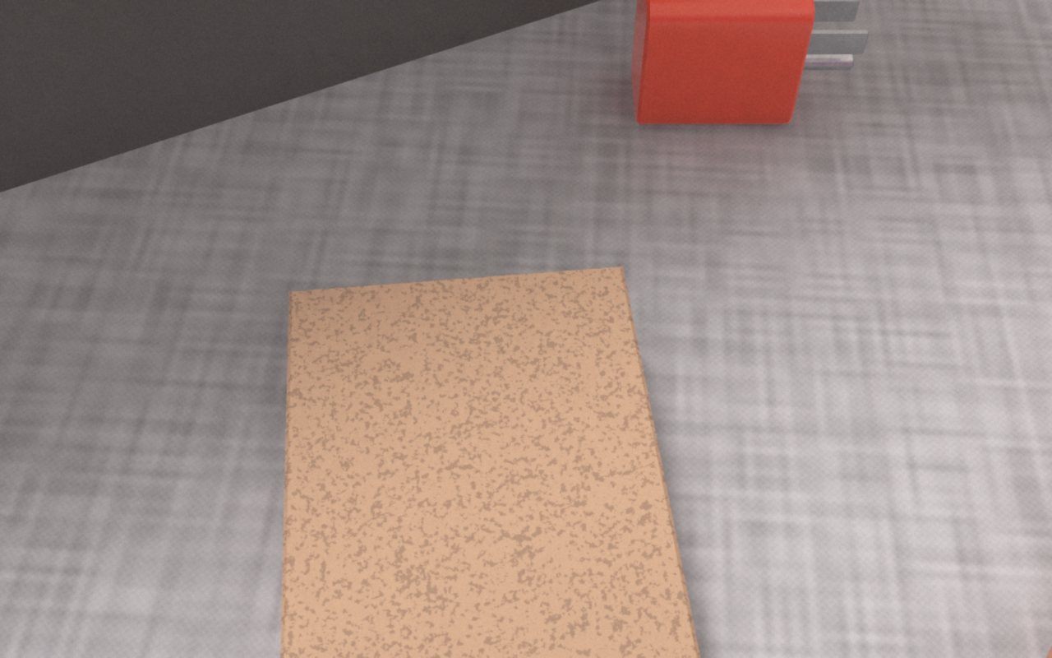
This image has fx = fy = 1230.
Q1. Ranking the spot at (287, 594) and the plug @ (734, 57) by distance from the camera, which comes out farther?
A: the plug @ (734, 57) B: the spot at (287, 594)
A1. A

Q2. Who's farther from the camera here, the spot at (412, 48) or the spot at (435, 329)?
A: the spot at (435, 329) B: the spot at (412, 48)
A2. B

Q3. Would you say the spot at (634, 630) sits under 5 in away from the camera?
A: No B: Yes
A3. A

